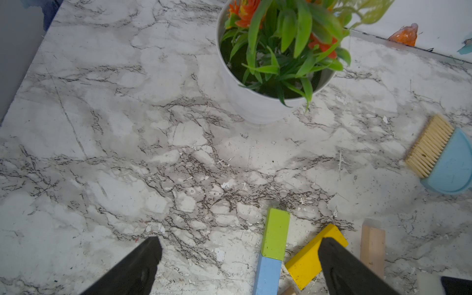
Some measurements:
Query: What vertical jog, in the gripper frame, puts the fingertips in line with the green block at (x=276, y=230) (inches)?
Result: down by 4.3
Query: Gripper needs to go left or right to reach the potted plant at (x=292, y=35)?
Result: right
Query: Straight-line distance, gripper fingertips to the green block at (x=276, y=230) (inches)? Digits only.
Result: 6.1
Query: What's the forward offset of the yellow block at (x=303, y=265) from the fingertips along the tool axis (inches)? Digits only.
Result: 2.8
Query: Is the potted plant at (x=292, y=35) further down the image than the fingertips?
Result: no
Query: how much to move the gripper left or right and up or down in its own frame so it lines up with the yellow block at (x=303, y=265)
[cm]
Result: right by 8.9, down by 14.5
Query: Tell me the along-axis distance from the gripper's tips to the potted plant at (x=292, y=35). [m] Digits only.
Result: 0.047
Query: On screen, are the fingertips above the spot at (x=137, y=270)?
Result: yes
